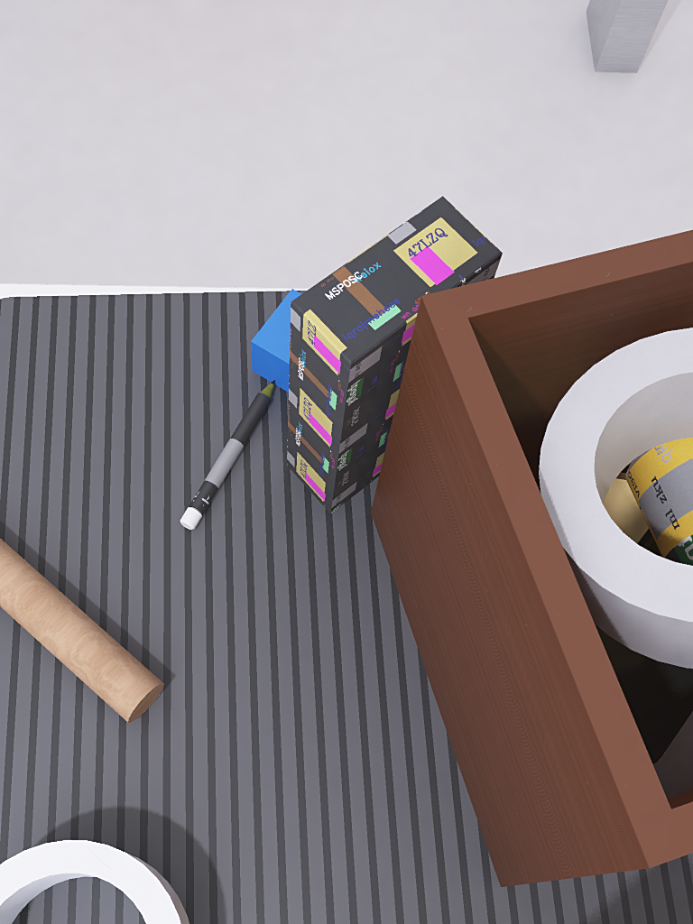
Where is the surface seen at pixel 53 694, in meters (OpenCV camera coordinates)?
(-0.147, 0.117, 0.529)

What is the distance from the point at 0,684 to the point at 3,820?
66 mm

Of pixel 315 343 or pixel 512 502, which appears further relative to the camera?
pixel 315 343

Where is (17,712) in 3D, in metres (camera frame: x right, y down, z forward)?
(-0.164, 0.124, 0.525)

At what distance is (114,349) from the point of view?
1.995 ft

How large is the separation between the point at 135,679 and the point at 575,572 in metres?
0.241

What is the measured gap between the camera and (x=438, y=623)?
0.488 m

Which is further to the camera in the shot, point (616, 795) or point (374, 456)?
point (374, 456)

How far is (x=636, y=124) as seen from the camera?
5.687ft

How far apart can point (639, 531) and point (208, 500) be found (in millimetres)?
224

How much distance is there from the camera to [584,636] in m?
0.331

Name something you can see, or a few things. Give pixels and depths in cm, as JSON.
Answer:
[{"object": "box", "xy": [368, 346], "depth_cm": 42.2}]

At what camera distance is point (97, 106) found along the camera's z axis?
1.679 meters

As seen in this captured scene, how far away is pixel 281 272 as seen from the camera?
1.578 m

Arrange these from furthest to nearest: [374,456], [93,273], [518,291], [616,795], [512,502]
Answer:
[93,273] > [374,456] > [518,291] > [512,502] > [616,795]

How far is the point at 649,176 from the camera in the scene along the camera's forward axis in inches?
66.62

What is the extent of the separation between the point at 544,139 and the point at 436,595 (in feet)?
4.565

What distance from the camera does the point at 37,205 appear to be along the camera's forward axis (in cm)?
159.9
